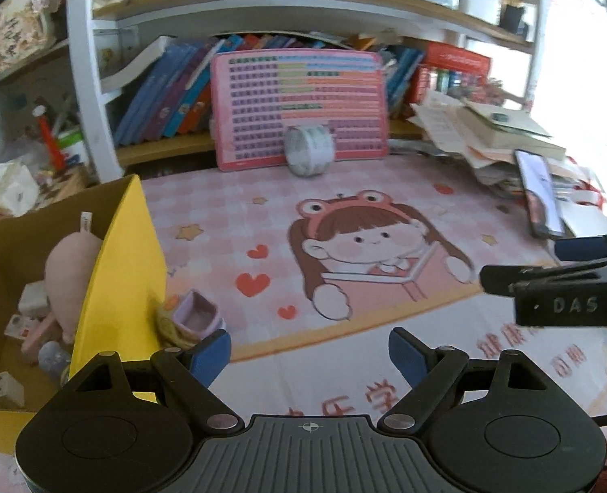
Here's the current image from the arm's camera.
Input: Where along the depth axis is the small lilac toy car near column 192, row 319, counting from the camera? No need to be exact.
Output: ~0.22 m
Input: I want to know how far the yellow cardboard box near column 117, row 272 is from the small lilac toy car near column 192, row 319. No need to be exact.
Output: ~0.07 m
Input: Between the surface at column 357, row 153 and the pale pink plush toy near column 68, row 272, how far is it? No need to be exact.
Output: ~0.49 m
